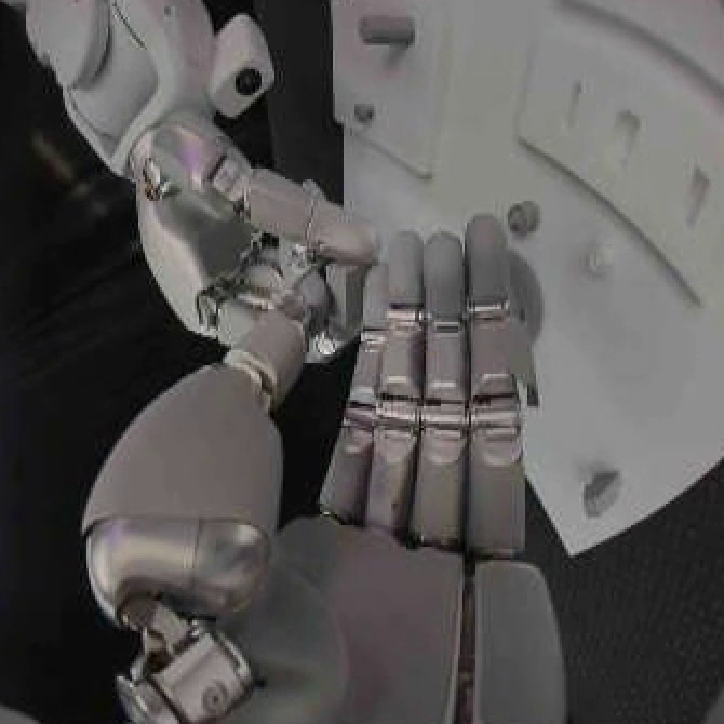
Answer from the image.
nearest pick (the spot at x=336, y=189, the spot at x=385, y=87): The spot at x=385, y=87
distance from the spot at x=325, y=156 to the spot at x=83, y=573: 87 cm
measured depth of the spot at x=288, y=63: 35 cm
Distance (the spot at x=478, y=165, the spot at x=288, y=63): 36 cm
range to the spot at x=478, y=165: 17 cm
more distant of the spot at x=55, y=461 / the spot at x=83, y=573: The spot at x=55, y=461
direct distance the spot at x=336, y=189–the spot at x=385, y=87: 19 cm
